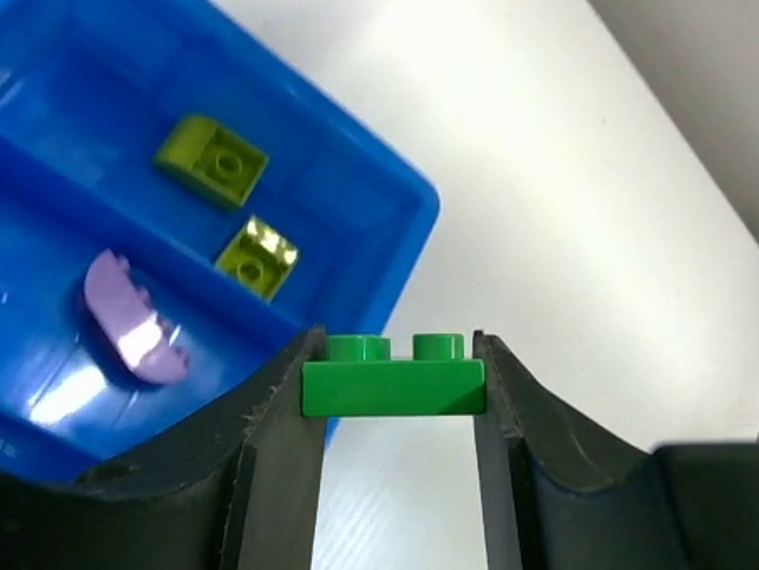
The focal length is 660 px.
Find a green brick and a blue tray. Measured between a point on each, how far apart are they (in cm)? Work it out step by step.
Green brick: at (201, 155), depth: about 32.8 cm
Blue tray: at (39, 98), depth: about 30.7 cm
Offset across the image: about 7.4 cm
Depth offset = 32.8 - 30.7 = 2.1 cm
Total distance = sqrt(offset across the image^2 + depth offset^2) = sqrt(7.4^2 + 2.1^2) = 7.7 cm
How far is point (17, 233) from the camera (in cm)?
29.0
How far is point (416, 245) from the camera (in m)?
0.312
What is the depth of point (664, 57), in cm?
63.2
